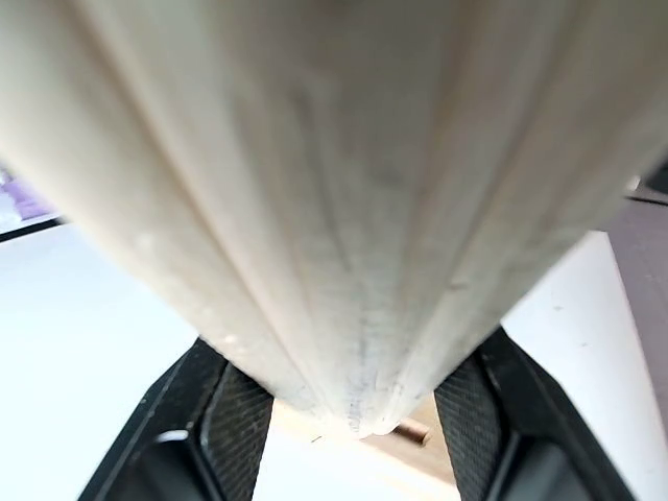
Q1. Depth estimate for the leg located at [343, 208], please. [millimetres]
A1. 39

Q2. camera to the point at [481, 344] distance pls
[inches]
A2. 2.6

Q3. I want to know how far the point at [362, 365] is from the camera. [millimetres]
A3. 63

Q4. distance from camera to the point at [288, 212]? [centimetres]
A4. 4.0

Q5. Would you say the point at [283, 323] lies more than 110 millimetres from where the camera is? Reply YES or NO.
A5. NO.

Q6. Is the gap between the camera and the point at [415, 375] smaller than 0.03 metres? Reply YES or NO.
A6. NO.

